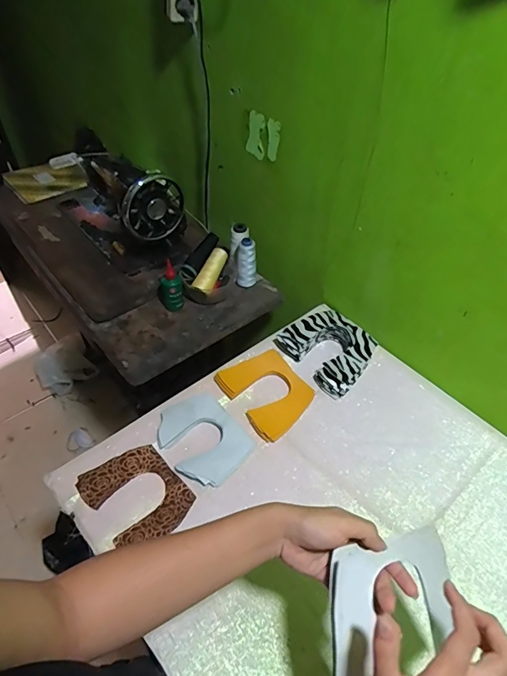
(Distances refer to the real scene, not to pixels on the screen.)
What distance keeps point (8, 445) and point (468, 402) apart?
1.509m

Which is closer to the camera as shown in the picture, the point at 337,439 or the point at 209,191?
the point at 337,439

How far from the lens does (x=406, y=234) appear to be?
2.229 ft

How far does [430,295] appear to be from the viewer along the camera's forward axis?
699mm

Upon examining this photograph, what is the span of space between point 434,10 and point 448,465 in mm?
626

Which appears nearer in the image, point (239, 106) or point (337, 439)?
point (337, 439)

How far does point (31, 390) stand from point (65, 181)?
853mm

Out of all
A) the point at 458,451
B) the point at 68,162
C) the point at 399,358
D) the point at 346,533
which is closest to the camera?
the point at 346,533

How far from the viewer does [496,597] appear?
54.4 cm

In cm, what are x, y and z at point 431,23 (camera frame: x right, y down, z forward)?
(21.6, -38.4, 51.0)

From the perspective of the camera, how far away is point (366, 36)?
580 mm

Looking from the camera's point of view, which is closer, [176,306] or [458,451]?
[458,451]

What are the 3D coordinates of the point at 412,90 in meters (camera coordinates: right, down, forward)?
(0.213, -0.332, 0.563)

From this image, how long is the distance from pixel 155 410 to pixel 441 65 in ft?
2.127

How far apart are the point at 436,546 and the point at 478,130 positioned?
1.612ft

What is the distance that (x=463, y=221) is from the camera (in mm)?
597

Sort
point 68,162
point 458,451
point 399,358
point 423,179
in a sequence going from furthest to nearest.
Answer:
point 68,162
point 399,358
point 458,451
point 423,179

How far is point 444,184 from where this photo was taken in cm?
59.2

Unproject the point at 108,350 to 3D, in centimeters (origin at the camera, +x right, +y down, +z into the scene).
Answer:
(-29.0, 2.4, 83.8)

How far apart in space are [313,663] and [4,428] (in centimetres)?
146.1

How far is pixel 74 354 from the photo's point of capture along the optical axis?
1.624 m

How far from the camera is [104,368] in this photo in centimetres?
163.7

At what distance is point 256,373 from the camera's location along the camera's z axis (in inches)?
30.17
